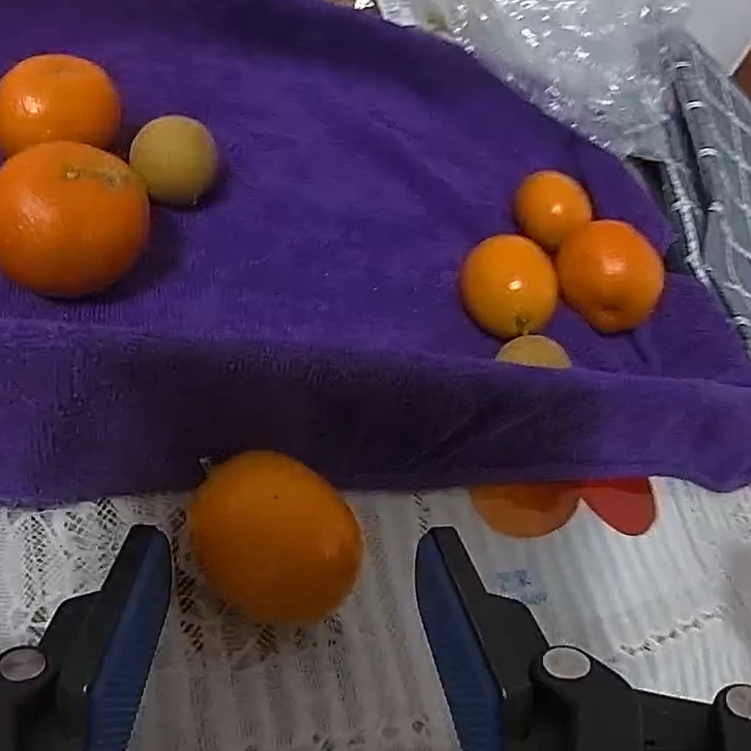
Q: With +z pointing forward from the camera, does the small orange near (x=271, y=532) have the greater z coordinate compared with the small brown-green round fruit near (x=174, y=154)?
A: no
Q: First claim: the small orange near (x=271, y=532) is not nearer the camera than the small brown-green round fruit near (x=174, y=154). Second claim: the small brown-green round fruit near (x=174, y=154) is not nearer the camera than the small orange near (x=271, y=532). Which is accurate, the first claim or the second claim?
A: the second claim
